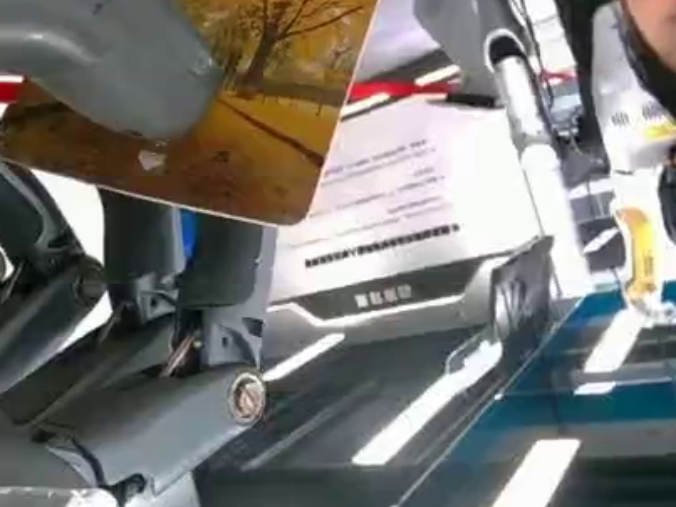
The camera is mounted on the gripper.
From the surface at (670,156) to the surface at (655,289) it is 0.31 meters.
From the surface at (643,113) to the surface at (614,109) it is 0.06 meters.
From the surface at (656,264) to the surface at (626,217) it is 0.13 meters.
